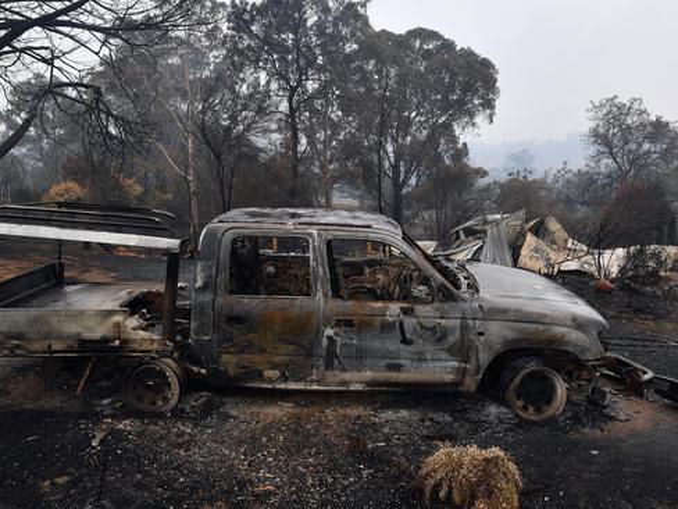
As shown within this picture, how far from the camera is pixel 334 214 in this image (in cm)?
478

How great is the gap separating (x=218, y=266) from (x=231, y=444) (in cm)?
146

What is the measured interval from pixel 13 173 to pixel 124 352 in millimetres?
37787

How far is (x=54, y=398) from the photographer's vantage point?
468 cm

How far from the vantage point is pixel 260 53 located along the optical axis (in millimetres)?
21929

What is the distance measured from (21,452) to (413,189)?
2593cm

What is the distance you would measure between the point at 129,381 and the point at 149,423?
1.36 feet

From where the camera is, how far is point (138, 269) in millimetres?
11274

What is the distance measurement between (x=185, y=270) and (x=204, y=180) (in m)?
17.0

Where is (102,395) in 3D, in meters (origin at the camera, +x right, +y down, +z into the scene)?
(-2.27, 1.35, 4.70)

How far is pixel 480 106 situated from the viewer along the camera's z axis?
27.6 meters

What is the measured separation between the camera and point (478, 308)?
4.14m

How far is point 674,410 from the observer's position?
15.7ft

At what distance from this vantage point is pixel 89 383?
4892mm

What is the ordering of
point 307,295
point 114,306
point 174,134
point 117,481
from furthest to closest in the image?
point 174,134, point 114,306, point 307,295, point 117,481

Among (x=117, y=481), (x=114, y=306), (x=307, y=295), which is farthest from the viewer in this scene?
(x=114, y=306)

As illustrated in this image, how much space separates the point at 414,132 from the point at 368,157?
3.69 metres

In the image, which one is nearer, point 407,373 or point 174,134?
point 407,373

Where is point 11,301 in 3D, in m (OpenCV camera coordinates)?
(-3.32, 0.47, 5.00)

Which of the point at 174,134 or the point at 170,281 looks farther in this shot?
the point at 174,134

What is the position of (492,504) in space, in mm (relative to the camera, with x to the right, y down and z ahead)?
(1011, 1641, 3152)

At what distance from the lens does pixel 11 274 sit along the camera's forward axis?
33.2 ft
